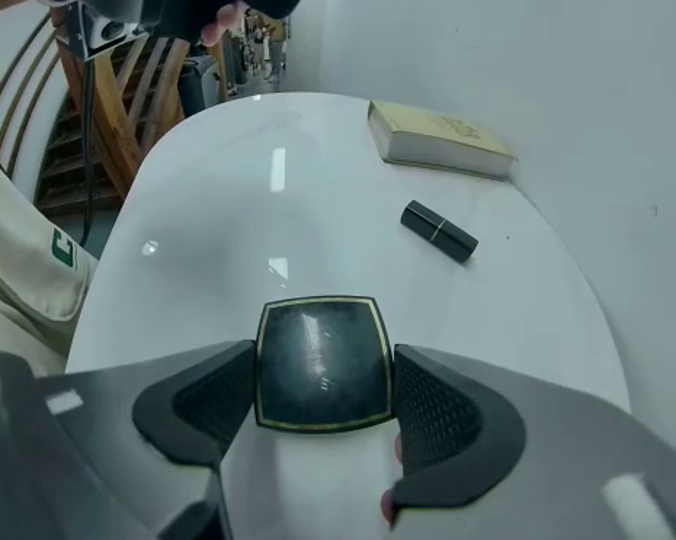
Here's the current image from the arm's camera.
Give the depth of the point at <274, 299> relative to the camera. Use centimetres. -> Around 15.5 cm
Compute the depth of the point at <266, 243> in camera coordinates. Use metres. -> Around 0.181 m
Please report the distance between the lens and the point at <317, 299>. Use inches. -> Around 4.3 in
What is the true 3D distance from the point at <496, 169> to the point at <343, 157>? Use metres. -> Around 0.247 m
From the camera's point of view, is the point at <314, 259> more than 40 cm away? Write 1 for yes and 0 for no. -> 0
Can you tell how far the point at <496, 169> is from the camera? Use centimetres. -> Around 28.7 cm
